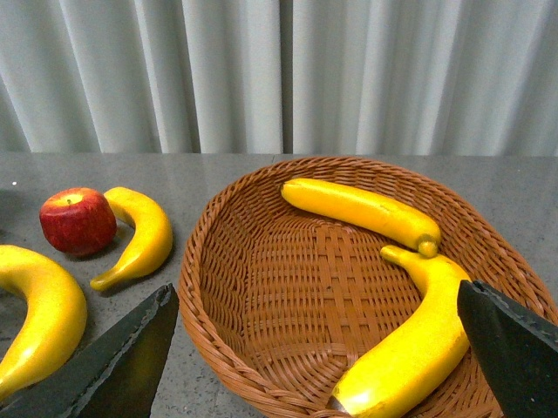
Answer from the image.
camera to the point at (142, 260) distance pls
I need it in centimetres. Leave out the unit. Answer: 33.4
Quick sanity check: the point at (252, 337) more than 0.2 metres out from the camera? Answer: yes
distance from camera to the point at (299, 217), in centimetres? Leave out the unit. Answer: 42.0
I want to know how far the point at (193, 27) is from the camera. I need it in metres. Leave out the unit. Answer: 0.550
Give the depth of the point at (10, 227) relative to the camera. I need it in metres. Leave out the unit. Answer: 0.433
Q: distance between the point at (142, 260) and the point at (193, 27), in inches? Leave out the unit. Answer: 16.0
